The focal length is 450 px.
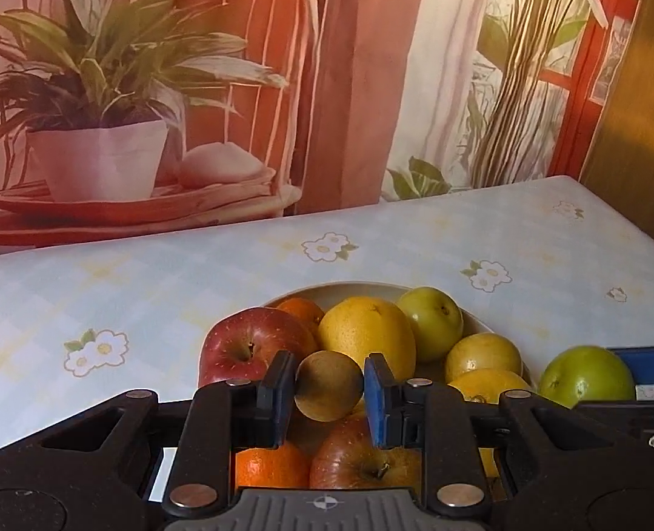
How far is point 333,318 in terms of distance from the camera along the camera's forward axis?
0.237 meters

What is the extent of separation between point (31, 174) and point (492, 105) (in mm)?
547

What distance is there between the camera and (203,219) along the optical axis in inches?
18.85

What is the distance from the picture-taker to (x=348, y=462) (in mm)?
173

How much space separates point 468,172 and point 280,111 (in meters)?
0.293

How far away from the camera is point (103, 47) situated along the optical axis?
33.0cm

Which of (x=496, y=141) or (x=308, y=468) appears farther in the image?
(x=496, y=141)

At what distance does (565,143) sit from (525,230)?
11.42 inches

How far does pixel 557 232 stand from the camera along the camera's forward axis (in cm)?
44.2

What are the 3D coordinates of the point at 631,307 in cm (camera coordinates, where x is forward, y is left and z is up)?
(35.6, -28.6, -4.2)

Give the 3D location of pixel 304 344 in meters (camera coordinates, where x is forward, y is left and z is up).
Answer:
(0.217, 0.011, -0.038)

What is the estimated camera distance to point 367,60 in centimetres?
44.2

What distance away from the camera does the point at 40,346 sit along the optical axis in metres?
0.258

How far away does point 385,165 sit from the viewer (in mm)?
550

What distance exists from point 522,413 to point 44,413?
25.6cm

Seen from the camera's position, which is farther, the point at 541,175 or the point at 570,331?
the point at 541,175

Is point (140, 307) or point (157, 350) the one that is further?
point (140, 307)

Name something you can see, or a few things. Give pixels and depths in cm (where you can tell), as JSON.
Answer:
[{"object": "plate", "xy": [471, 324]}, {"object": "small brown round fruit", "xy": [327, 386], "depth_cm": 15.3}]
